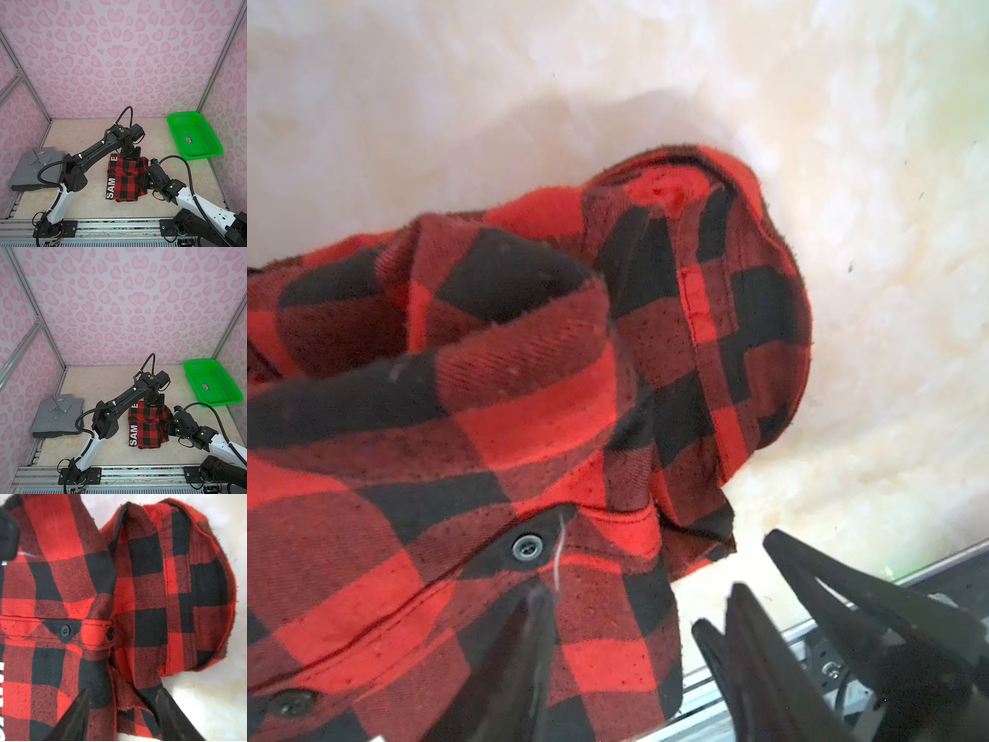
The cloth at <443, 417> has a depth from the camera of 90 millimeters.
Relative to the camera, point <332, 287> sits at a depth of 124 millimeters.
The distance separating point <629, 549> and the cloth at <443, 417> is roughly 108 millimeters.
